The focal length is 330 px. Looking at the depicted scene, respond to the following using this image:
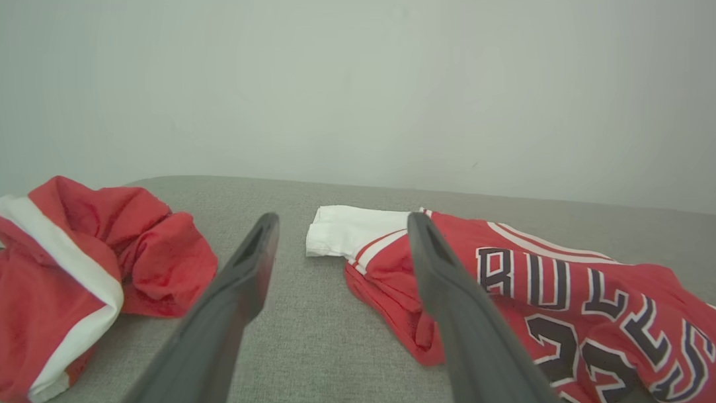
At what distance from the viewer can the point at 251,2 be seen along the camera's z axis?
1.618ft

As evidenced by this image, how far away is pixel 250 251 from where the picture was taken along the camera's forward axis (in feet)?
0.283

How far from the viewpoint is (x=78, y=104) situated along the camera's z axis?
0.544 meters

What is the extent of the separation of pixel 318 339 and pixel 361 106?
0.441 metres

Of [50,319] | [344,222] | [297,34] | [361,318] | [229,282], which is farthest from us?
[297,34]

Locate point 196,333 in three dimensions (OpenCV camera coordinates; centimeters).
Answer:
(-3.3, 2.7, 6.3)

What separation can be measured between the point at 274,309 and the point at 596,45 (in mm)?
665

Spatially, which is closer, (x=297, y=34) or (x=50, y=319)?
(x=50, y=319)

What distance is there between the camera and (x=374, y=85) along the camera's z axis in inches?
22.02

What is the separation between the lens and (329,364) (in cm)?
20.9

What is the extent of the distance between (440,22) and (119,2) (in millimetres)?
529

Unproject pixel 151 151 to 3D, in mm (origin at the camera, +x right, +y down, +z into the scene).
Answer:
(-401, -96, 591)

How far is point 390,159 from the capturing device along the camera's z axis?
621 millimetres

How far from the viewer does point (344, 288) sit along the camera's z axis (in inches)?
10.48

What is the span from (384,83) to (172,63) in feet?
1.214

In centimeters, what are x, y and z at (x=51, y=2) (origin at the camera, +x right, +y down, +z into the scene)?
(-51.2, -33.4, 47.0)

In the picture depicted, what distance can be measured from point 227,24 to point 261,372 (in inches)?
20.71

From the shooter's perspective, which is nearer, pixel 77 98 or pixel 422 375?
pixel 422 375

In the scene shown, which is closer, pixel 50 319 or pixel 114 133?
pixel 50 319

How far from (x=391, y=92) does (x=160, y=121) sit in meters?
0.427

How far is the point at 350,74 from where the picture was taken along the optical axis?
54.9cm

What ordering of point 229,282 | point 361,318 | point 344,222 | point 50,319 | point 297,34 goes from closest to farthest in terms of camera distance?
point 229,282 < point 50,319 < point 361,318 < point 344,222 < point 297,34

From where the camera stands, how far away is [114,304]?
17.6 centimetres
